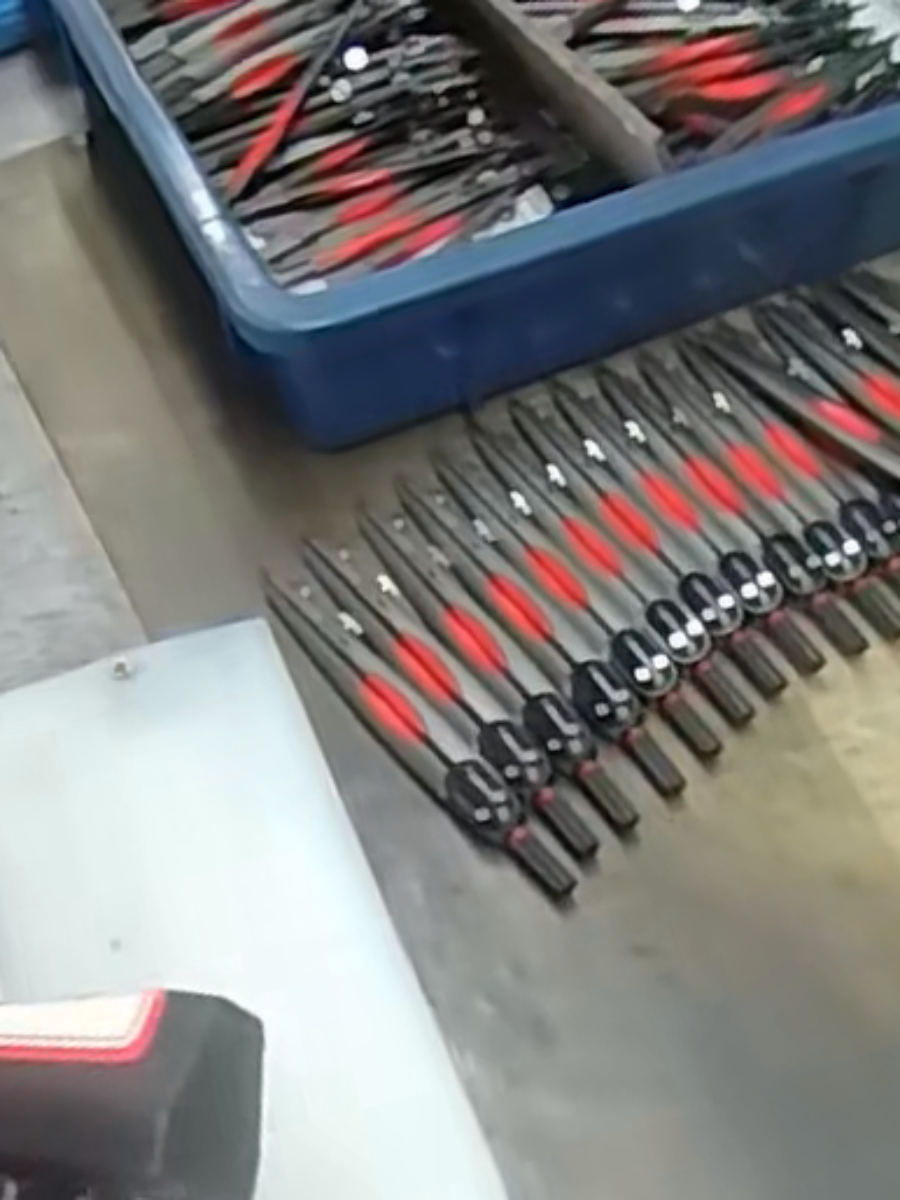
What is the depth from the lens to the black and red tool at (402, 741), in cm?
40.9
